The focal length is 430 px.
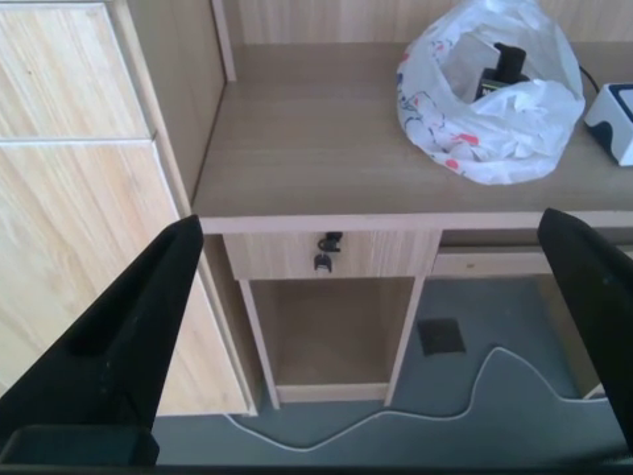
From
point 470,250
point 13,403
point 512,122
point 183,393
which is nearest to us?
point 13,403

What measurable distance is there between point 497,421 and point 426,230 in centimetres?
68.3

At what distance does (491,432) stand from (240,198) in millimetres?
831

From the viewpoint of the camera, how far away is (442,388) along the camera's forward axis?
3.422 feet

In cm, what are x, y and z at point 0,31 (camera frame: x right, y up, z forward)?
(-25.8, 16.9, 36.6)

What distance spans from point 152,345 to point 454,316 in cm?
115.7

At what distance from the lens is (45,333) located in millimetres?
698

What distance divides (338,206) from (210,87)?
266 mm

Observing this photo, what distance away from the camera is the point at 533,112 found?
49.0 cm

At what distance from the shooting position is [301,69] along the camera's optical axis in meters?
0.74

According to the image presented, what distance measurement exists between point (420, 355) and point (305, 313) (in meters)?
0.32

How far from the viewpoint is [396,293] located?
81.6cm

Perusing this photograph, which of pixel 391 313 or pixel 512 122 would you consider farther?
pixel 391 313

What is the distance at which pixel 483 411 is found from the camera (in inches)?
39.74

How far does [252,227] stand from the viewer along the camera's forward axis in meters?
0.52

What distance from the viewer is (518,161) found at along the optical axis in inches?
20.86

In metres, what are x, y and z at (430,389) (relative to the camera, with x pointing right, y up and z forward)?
(0.280, -0.374, 1.041)

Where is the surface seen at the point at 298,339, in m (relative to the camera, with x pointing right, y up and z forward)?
(-0.040, -0.242, 1.012)

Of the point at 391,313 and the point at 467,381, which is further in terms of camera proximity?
the point at 467,381

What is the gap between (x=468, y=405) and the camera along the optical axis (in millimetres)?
1017

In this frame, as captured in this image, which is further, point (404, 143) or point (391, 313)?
point (391, 313)

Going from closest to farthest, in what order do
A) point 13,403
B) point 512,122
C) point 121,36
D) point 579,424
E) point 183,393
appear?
point 13,403, point 121,36, point 512,122, point 183,393, point 579,424

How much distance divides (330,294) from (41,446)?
1032mm
